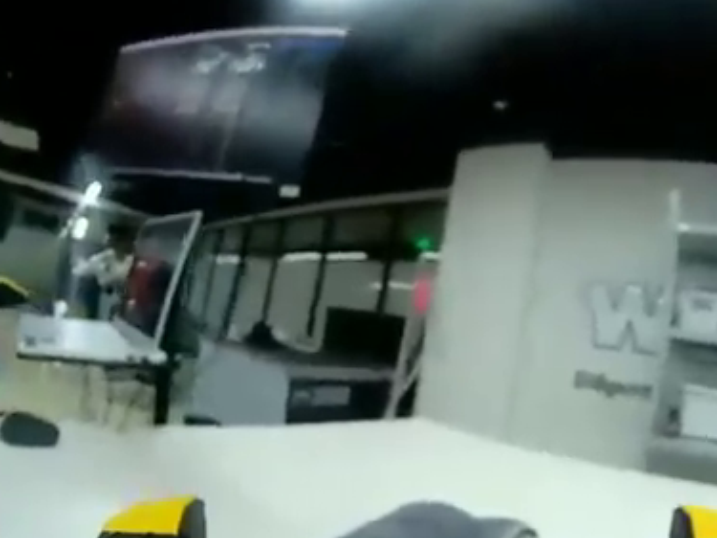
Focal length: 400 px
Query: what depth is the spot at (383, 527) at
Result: Roughly 0.33 metres.
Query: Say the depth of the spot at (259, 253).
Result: Roughly 5.73 metres.
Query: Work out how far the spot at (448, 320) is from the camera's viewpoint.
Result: Roughly 2.83 metres.
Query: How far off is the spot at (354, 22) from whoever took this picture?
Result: Roughly 2.29 metres.
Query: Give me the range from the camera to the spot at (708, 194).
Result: Roughly 1.99 metres.
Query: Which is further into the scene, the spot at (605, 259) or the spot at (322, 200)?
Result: The spot at (322, 200).
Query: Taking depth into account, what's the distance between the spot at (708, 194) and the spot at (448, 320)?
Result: Roughly 2.13 metres.
